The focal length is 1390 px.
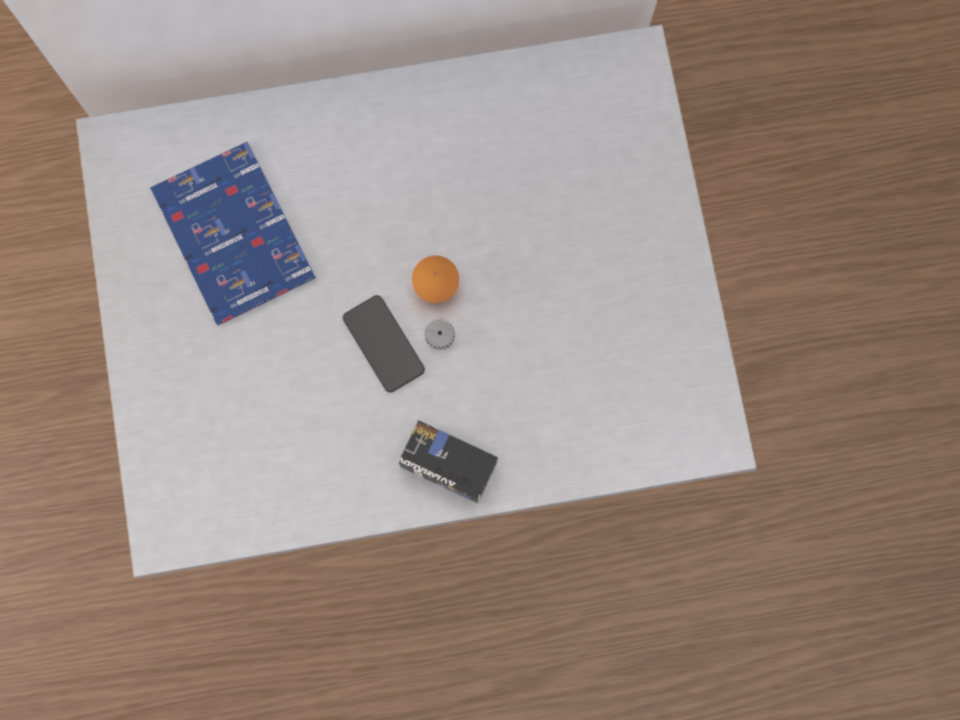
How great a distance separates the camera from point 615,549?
3.022 metres

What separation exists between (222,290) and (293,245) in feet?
0.426

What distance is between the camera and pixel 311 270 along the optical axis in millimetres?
2163

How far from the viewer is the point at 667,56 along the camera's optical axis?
224.6 centimetres

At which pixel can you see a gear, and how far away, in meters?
(439,339), 2.134 meters

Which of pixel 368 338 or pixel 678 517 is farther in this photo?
pixel 678 517

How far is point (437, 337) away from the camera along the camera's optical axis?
213.5 cm

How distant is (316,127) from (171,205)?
0.260 metres

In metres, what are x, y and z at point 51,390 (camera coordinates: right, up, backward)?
(-0.947, -0.067, -3.079)

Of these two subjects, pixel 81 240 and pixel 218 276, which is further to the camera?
pixel 81 240

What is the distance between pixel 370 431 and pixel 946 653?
153.9cm

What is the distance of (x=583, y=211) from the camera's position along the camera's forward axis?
2196 mm

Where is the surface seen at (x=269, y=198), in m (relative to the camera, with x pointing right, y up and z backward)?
(-0.330, 0.253, -2.185)

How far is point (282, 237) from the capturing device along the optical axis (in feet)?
7.130

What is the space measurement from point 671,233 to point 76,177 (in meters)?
1.581

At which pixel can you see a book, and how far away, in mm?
(232, 233), 2174 mm

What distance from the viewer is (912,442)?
3.072 meters

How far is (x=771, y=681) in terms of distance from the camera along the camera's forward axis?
297.2cm
